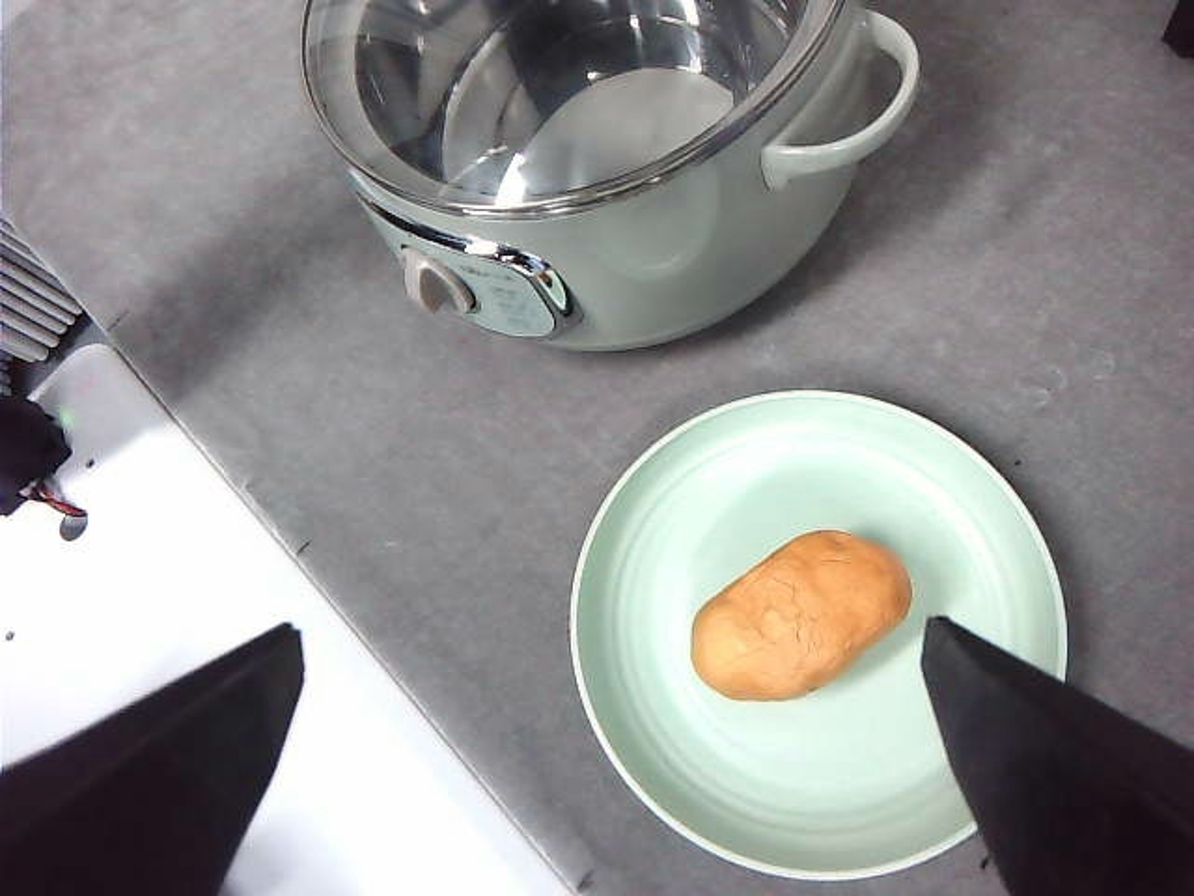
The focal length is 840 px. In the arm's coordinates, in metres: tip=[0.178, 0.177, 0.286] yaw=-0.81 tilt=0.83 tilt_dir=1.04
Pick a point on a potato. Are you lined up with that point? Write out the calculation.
Potato: at (803, 613)
Spot straight below the gripper: (791, 764)
Gap right in the picture ≈ 0.014 m
Gap up in the picture ≈ 0.051 m
Picture right, in the arm's axes = (cos(yaw), sin(yaw)) = (cos(-0.81), sin(-0.81)) = (0.689, -0.724)
Picture up, in the arm's axes = (-sin(yaw), cos(yaw)) = (0.724, 0.689)
Move = gap right · picture right + gap up · picture up = 0.014 · (0.689, -0.724) + 0.051 · (0.724, 0.689) = (0.047, 0.025) m
New position = tip + move = (0.178, 0.177) + (0.047, 0.025) = (0.225, 0.202) m
Length of the move = √(0.047² + 0.025²) = 0.053 m
Lined up (within 0.02 m)? 0.053 ≥ 0.02, so no
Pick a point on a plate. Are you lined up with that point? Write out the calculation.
Plate: at (691, 747)
Spot straight below the gripper: (791, 764)
Gap right in the picture ≈ -0.042 m
Gap up in the picture ≈ 0.007 m
Picture right, in the arm's axes = (cos(yaw), sin(yaw)) = (cos(-0.81), sin(-0.81)) = (0.689, -0.724)
Picture up, in the arm's axes = (-sin(yaw), cos(yaw)) = (0.724, 0.689)
Move = gap right · picture right + gap up · picture up = -0.042 · (0.689, -0.724) + 0.007 · (0.724, 0.689) = (-0.024, 0.035) m
New position = tip + move = (0.178, 0.177) + (-0.024, 0.035) = (0.154, 0.212) m
Length of the move = √((-0.024)² + 0.035²) = 0.042 m
Lined up (within 0.02 m)? 0.042 ≥ 0.02, so no
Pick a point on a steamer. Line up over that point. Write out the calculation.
Steamer: at (653, 243)
Spot straight below the gripper: (791, 764)
Gap right in the picture ≈ -0.029 m
Gap up in the picture ≈ 0.191 m
Picture right, in the arm's axes = (cos(yaw), sin(yaw)) = (cos(-0.81), sin(-0.81)) = (0.689, -0.724)
Picture up, in the arm's axes = (-sin(yaw), cos(yaw)) = (0.724, 0.689)
Move = gap right · picture right + gap up · picture up = -0.029 · (0.689, -0.724) + 0.191 · (0.724, 0.689) = (0.118, 0.153) m
New position = tip + move = (0.178, 0.177) + (0.118, 0.153) = (0.296, 0.330) m
Length of the move = √(0.118² + 0.153²) = 0.193 m
Lined up already (within 0.02 m)? 0.193 ≥ 0.02, so no
